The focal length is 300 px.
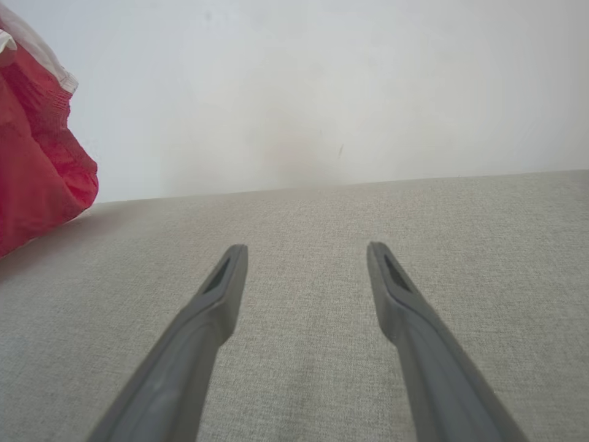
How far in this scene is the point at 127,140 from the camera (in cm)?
68.2

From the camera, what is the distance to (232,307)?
8.9cm

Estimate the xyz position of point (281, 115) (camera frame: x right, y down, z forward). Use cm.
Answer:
(-2.1, -19.0, 56.0)

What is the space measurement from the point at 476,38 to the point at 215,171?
511mm

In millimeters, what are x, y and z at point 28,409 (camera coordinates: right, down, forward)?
(-171, 121, 188)

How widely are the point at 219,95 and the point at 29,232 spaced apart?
1.189 ft

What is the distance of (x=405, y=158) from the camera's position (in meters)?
0.530

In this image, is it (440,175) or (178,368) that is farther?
(440,175)

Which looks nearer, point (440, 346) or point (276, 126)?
point (440, 346)

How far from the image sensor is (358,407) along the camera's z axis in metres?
0.143

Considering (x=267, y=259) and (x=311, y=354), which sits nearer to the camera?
(x=311, y=354)

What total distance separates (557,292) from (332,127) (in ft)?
1.436

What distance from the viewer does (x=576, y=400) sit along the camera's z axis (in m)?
0.121

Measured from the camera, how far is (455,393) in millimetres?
56

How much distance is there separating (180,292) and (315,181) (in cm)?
39.9

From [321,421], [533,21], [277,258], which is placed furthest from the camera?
[533,21]

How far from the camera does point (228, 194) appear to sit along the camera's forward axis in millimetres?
443

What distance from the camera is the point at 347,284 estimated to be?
0.217 meters

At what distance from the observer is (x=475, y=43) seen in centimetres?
42.9

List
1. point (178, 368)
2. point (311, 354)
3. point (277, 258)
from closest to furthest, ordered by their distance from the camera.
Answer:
point (178, 368)
point (311, 354)
point (277, 258)

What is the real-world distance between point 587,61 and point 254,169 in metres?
0.561

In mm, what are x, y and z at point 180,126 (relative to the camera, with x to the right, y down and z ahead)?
(-224, -187, 627)

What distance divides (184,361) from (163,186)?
0.709m
